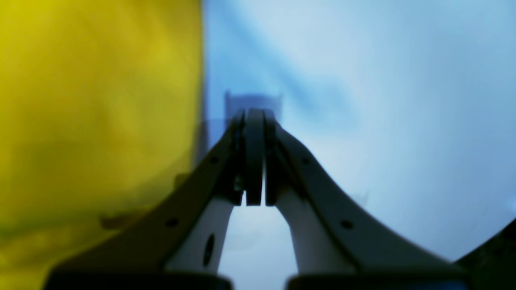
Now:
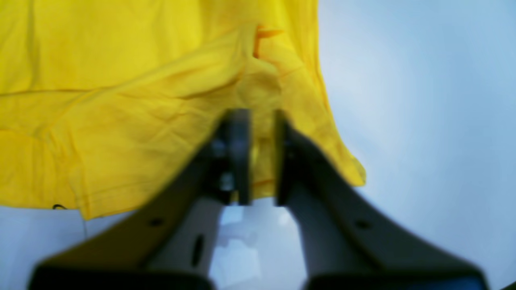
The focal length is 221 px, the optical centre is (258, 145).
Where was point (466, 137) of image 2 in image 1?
[416, 101]
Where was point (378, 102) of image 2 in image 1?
[309, 72]
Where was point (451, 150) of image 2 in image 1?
[400, 120]
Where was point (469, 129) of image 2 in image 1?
[420, 90]
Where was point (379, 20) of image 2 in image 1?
out of view
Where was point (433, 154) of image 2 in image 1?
[381, 128]
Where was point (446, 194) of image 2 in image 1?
[395, 171]
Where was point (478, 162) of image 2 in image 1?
[428, 128]
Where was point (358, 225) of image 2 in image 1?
on the gripper
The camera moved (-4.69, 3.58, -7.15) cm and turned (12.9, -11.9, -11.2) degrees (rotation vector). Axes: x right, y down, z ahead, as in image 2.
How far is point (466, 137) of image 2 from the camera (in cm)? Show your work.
In image 1: (416, 101)
Lens distortion: small
Without the rotation = (416, 101) rotated by (-12.9, 11.9, 11.2) degrees = (500, 190)
Disparity in y = 190 - 137 = 53 px
Pixels from centre = 190 - 145 = 45 px
Depth = (focal length * move down - pixels from centre * move ahead) / disparity = (221 * 3.58 - 45 * (-7.15)) / 53 = (791.18 - (-321.75)) / 53 = 1112.93 / 53 = 21.0 cm
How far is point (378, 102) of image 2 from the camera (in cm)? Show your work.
In image 1: (309, 72)
Lens distortion: small
Without the rotation = (309, 72) rotated by (-12.9, 11.9, 11.2) degrees = (366, 137)
Disparity in y = 137 - 102 = 35 px
Pixels from centre = 137 - 145 = -8 px
Depth = (focal length * move down - pixels from centre * move ahead) / disparity = (221 * 3.58 - (-8) * (-7.15)) / 35 = (791.18 - 57.2) / 35 = 733.98 / 35 = 21.0 cm
